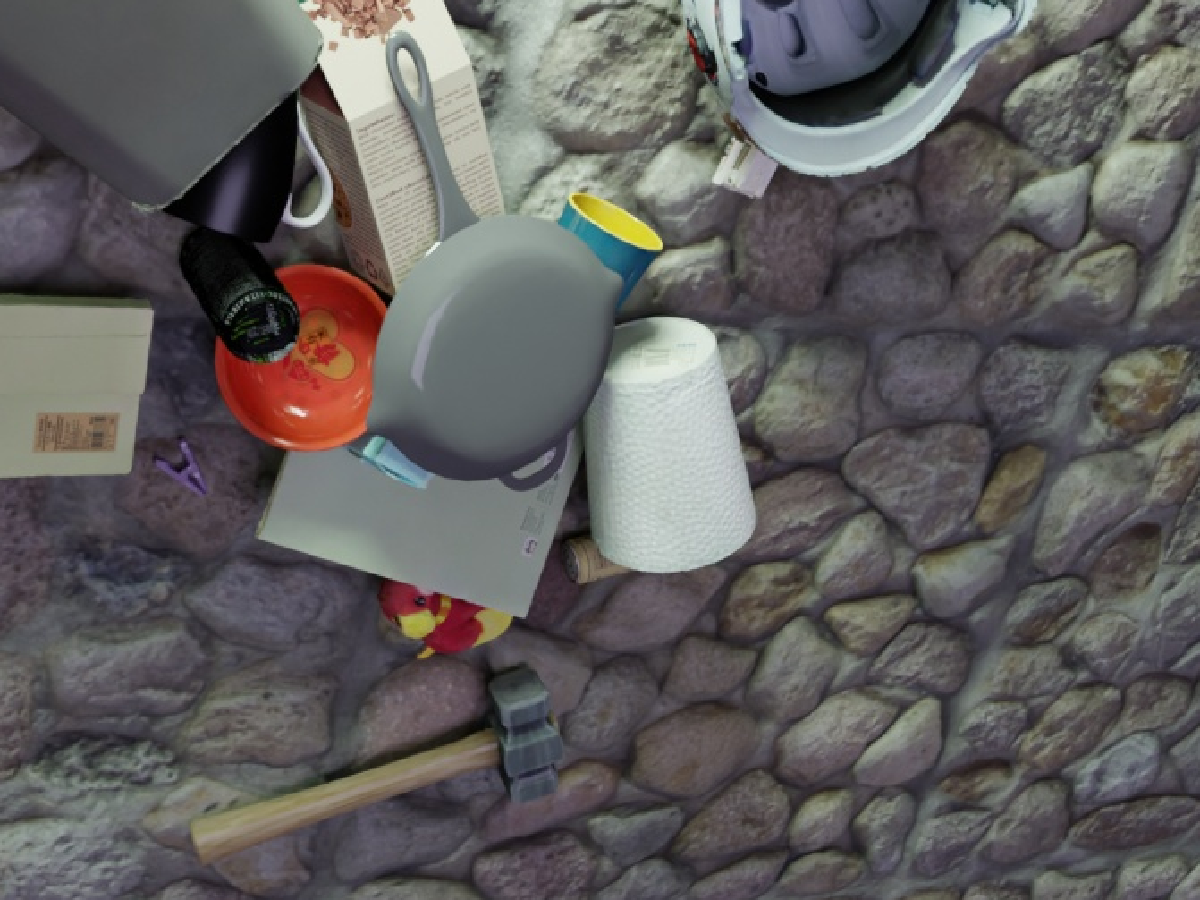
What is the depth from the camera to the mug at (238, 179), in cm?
106.9
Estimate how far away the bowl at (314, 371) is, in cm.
115.4
